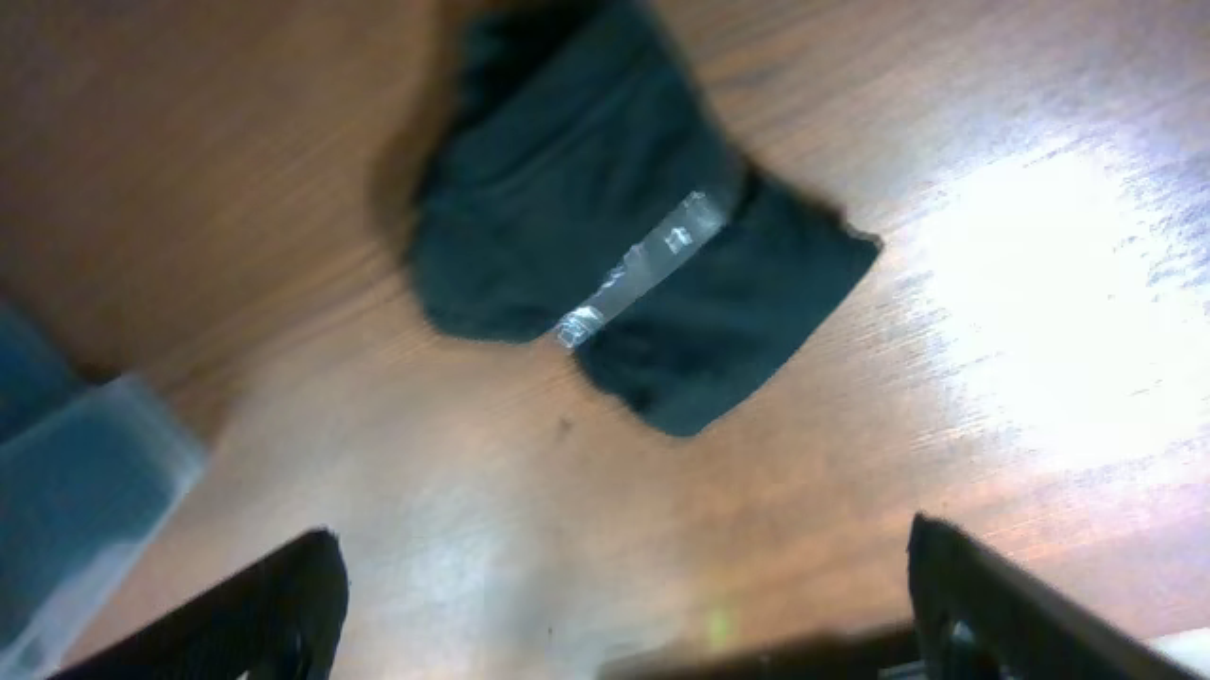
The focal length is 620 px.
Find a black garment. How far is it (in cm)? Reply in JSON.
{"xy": [587, 142], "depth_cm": 20.5}
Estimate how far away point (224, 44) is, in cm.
23.3
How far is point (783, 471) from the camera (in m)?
0.31
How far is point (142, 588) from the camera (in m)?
0.42
